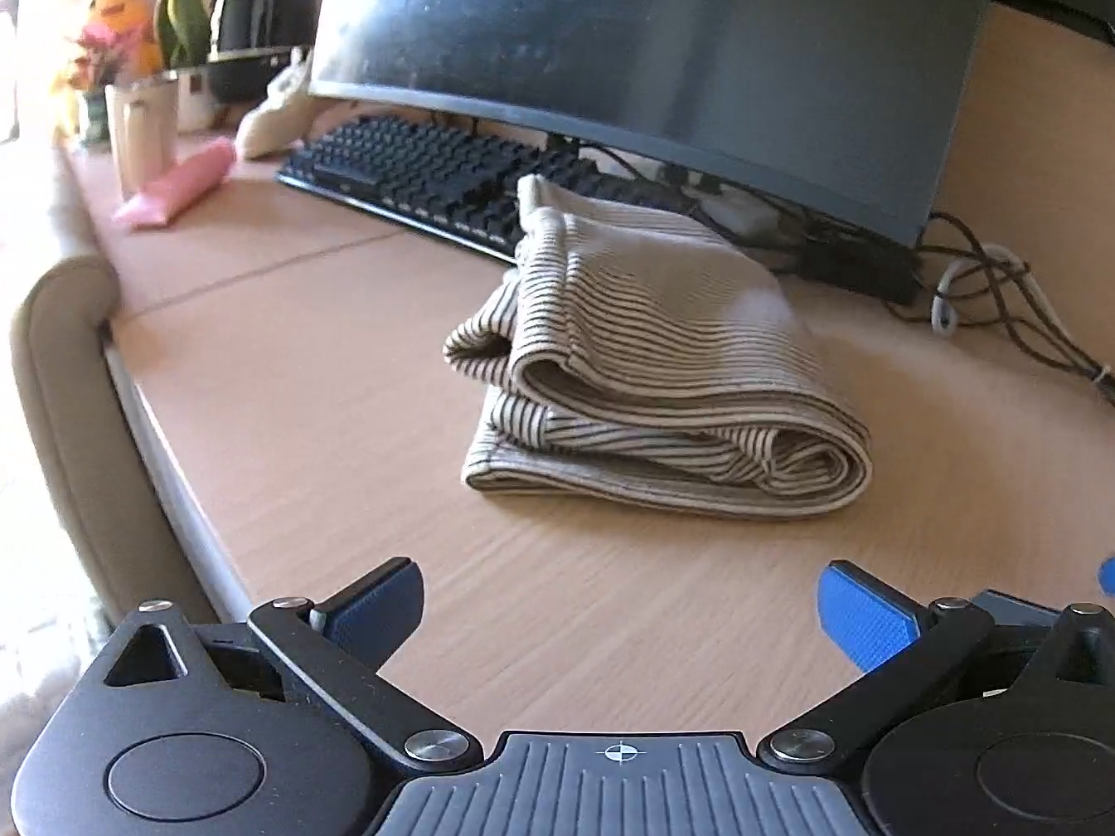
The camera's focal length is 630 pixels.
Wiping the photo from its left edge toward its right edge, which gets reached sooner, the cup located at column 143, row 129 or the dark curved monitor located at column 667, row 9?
the cup

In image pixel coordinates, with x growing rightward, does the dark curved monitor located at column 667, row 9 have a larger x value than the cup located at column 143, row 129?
yes

